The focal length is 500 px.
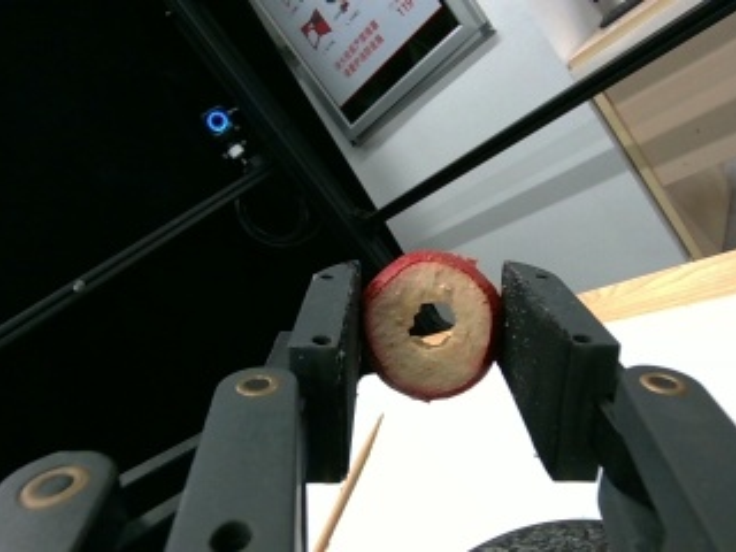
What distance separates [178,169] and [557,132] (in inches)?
43.65

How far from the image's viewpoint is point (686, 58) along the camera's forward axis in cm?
118.6

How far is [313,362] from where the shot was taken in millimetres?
74

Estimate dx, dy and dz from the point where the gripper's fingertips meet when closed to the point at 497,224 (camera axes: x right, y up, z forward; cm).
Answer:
(42.6, 18.1, 155.3)

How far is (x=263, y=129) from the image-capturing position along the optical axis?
61.40 inches

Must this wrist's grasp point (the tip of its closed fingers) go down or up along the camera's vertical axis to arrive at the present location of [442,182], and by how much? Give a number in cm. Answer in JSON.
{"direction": "up", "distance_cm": 26.2}

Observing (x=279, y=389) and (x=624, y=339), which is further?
(x=624, y=339)

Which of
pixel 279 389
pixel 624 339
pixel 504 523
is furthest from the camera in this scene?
pixel 624 339

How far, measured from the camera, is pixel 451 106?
5.135 ft

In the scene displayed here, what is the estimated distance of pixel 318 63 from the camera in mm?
1748

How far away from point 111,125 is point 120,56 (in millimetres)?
224

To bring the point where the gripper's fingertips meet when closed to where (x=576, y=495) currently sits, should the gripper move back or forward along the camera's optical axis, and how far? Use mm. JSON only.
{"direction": "forward", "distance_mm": 157}

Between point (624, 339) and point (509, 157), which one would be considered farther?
point (509, 157)

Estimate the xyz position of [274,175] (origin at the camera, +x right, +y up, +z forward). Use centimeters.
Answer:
(-29.9, 32.5, 164.1)

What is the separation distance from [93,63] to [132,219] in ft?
1.49

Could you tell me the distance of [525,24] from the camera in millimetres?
1345

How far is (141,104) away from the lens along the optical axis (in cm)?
145.4

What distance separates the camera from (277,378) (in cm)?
7.2

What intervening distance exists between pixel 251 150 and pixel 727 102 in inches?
52.60

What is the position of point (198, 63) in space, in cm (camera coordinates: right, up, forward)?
(-52.9, 67.0, 159.2)

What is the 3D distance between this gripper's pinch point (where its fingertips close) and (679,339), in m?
0.28

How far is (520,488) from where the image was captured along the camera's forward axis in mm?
301

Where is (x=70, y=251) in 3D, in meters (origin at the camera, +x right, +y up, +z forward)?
(-0.728, 0.059, 1.257)

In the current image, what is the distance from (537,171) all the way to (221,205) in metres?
0.96

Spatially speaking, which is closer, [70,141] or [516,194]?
[70,141]

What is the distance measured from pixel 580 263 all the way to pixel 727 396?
141.7 centimetres

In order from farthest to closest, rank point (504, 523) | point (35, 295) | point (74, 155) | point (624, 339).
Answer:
point (74, 155)
point (35, 295)
point (624, 339)
point (504, 523)
